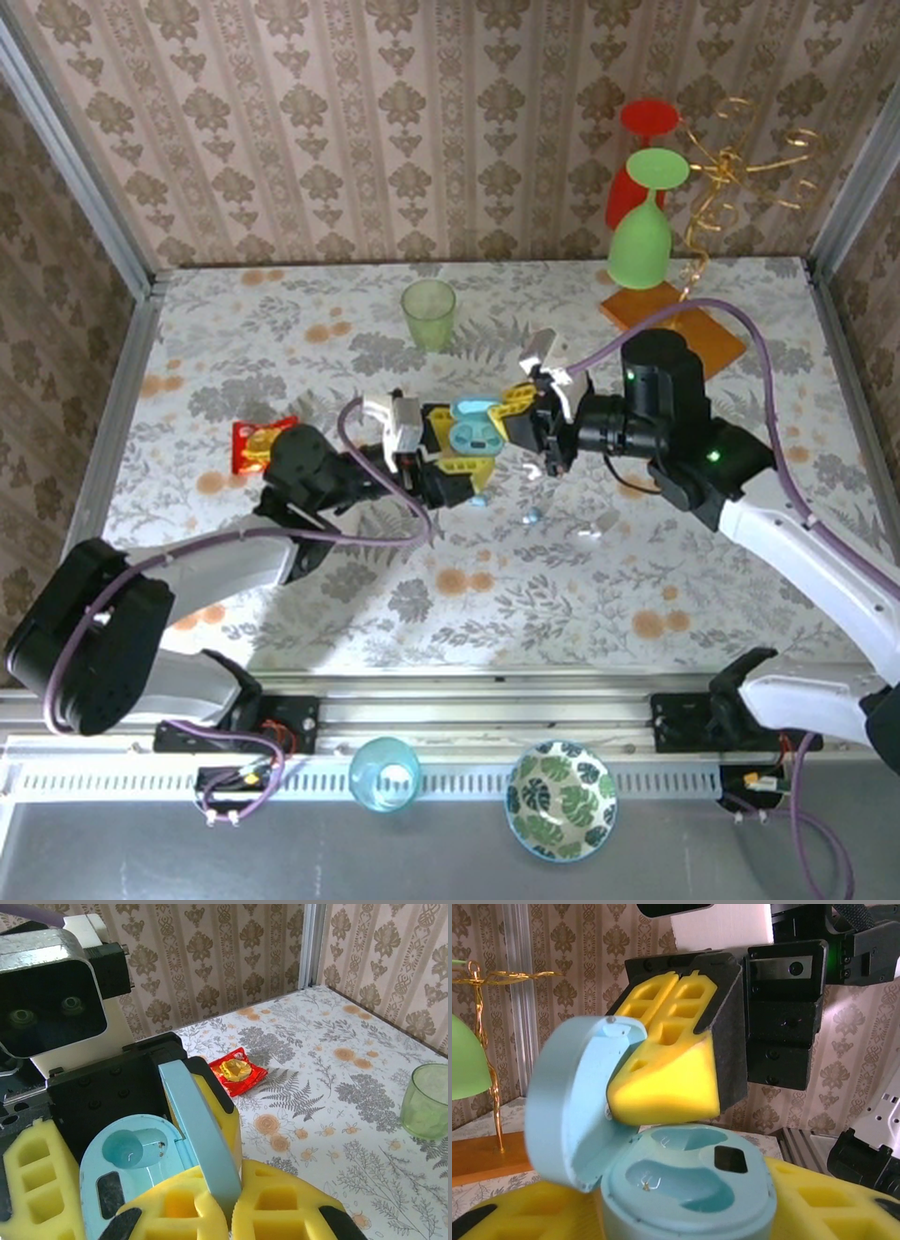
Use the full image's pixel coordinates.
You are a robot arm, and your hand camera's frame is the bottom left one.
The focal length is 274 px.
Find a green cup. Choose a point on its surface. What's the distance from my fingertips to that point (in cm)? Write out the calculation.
Where the fingertips would meet: at (229, 1175), depth ≈ 9.3 cm
Green cup: at (427, 1100), depth ≈ 35.4 cm
Forward = object depth − fingertip depth = 35.4 − 9.3 = 26.1 cm
Right of the fingertips ≈ 26.3 cm
Down from the fingertips ≈ 0.2 cm
Distance = √(forward² + right² + down²) = √(26.1² + 26.3² + 0.2²) = 37.1 cm
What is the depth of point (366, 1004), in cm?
68.8
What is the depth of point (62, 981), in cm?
9.9
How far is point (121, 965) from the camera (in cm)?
12.1
